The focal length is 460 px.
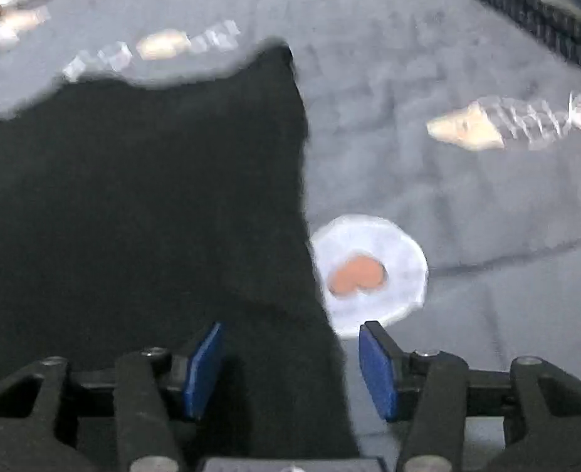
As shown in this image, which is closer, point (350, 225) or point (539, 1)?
point (350, 225)

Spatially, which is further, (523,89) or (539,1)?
(539,1)

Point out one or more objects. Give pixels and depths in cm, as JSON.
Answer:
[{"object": "grey quilted bedspread", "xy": [516, 188], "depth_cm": 23.8}]

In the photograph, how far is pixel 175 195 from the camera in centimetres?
23.5

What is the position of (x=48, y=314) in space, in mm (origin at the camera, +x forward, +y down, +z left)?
(187, 36, 108)

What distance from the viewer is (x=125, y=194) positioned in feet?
0.77

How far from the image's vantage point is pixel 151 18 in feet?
1.88

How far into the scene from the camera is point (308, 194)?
0.26 meters

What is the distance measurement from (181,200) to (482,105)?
0.723 ft

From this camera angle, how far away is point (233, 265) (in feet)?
0.68

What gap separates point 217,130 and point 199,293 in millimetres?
118

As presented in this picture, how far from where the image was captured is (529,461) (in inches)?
2.17

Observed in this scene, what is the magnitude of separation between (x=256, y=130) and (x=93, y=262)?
0.415ft

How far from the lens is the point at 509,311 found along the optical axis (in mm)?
181

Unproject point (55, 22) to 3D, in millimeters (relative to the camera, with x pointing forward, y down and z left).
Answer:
(651, -353, 394)

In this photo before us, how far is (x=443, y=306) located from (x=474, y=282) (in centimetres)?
2.0

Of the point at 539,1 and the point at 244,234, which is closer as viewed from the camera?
the point at 244,234

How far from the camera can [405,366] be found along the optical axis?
0.10 meters
